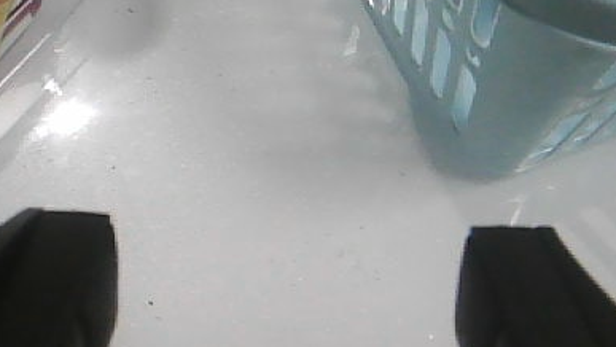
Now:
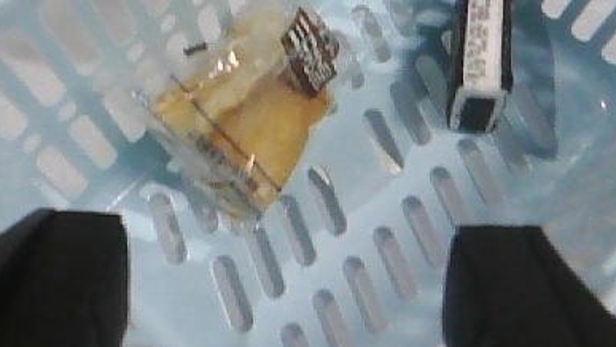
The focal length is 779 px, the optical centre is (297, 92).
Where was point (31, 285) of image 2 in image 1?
on the gripper
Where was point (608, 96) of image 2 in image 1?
out of view
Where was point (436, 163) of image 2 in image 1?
out of view
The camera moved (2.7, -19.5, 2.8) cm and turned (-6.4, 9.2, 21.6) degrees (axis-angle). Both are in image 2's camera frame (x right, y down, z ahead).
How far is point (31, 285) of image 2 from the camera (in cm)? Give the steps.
Same point in image 1: it moves with the camera, so can't triangulate
Depth ≈ 9.6 cm
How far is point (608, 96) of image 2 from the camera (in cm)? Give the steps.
Same point in image 1: out of view, so can't triangulate
Depth ≈ 40.7 cm
